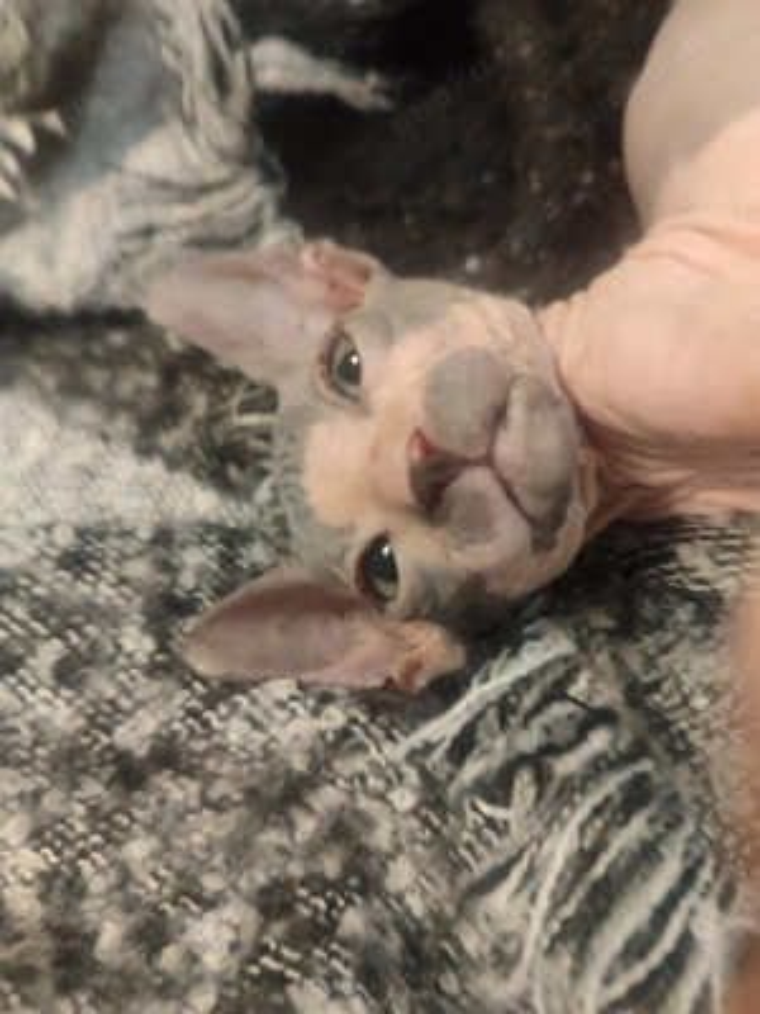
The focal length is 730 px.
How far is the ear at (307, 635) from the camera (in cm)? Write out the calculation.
Edges: (187, 630), (464, 649)
Real size: about 8.2 cm
Apparent size = sqrt((464 - 187)^2 + (649 - 630)^2) = 278 px
Distance = focal length * real size / apparent size = 730 * 8.2 / 278 = 21.5 cm
